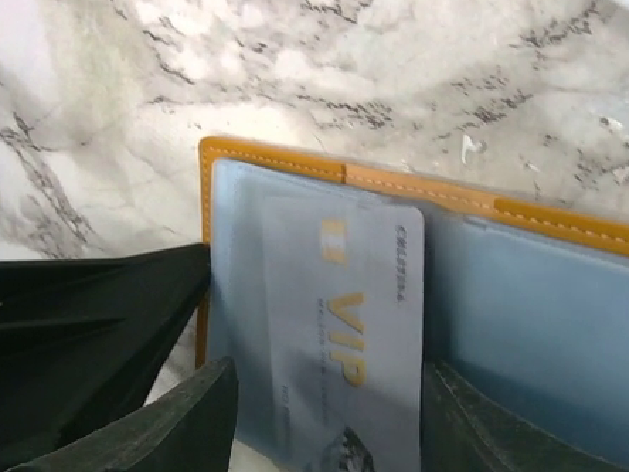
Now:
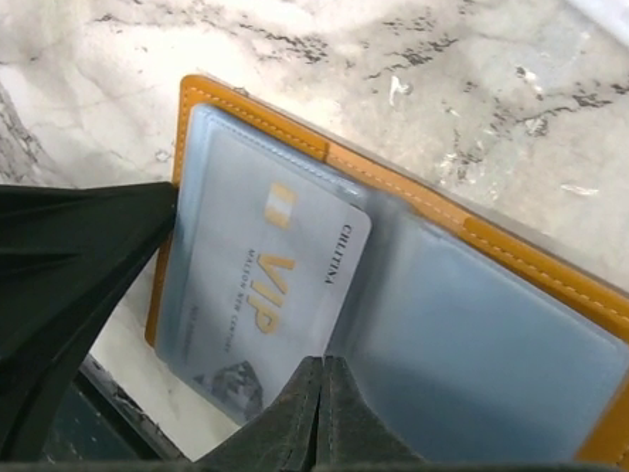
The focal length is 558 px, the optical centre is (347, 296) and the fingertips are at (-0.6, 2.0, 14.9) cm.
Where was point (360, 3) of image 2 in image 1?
[425, 67]
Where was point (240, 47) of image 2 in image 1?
[298, 118]
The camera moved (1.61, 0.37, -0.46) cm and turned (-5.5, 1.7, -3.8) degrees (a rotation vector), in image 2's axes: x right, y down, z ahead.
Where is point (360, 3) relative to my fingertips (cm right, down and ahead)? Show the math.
Match in image 1: (425, 67)
Lens distortion: small
With the camera's turn undone = (425, 67) rotated by (5.5, -1.7, 3.8) degrees = (429, 8)
Parallax in x = 429 - 360 = 69 px
Pixels from centre = 429 - 347 = 82 px
Depth = (focal length * move right - pixels from centre * move ahead) / parallax = (558 * 1.61 - 82 * (-0.46)) / 69 = (898.38 - (-37.72)) / 69 = 936.1 / 69 = 13.6 cm
Right of the camera = (x - centre x) * depth / focal length = (360 - 347) * 13.6 / 558 = 0.3 cm
Down from the camera = (y - centre y) * depth / focal length = (3 - 296) * 13.6 / 558 = -7.1 cm
From the fingertips = (right, down, depth) - fingertips = (0.3, -7.1, 13.6) - (-0.6, 2.0, 14.9) = (0.9, -9.1, -1.3) cm
Between the fingers? no
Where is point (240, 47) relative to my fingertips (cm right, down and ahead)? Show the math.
Match in image 1: (298, 118)
Lens distortion: small
With the camera's turn undone = (298, 118) rotated by (5.5, -1.7, 3.8) degrees = (293, 53)
Parallax in x = 293 - 240 = 53 px
Pixels from centre = 293 - 347 = -54 px
Depth = (focal length * move right - pixels from centre * move ahead) / parallax = (558 * 1.61 - (-54) * (-0.46)) / 53 = (898.38 - 24.84) / 53 = 873.54 / 53 = 16.5 cm
Right of the camera = (x - centre x) * depth / focal length = (240 - 347) * 16.5 / 558 = -3.2 cm
Down from the camera = (y - centre y) * depth / focal length = (47 - 296) * 16.5 / 558 = -7.4 cm
From the fingertips = (right, down, depth) - fingertips = (-3.2, -7.4, 16.5) - (-0.6, 2.0, 14.9) = (-2.6, -9.4, 1.6) cm
Between the fingers? no
